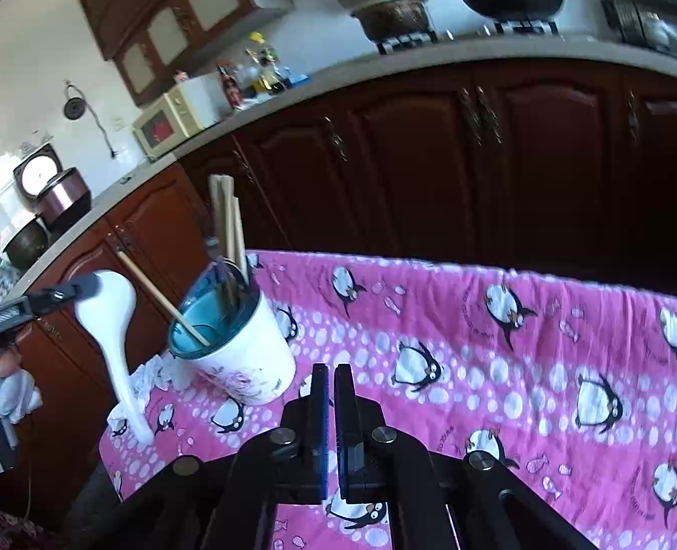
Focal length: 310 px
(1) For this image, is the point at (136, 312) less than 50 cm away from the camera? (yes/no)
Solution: no
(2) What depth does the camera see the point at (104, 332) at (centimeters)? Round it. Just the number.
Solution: 19
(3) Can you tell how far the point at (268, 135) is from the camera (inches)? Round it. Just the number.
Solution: 37
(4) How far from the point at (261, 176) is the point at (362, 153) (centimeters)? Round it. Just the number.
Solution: 41
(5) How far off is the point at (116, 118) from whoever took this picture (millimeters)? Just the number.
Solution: 1297
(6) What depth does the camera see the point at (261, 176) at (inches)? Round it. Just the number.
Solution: 43
